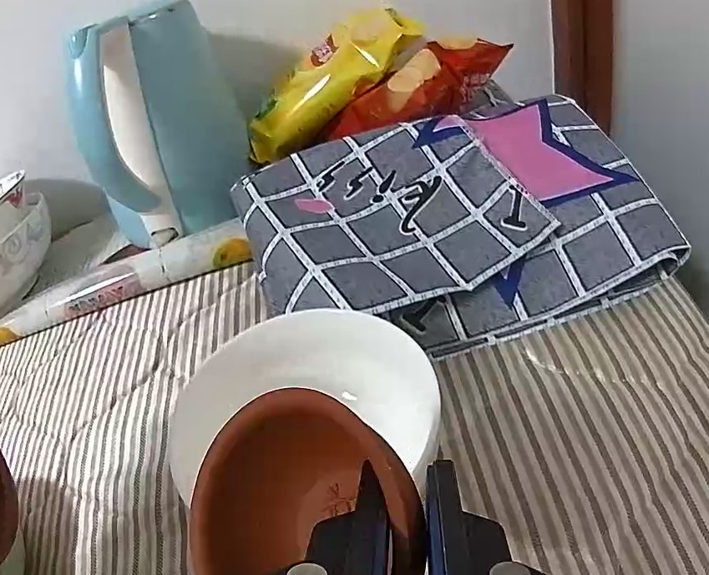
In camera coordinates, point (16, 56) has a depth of 42.9 cm.
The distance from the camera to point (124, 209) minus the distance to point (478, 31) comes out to -9.6 cm.
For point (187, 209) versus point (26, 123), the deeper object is point (26, 123).
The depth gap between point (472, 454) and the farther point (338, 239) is 7.5 cm.
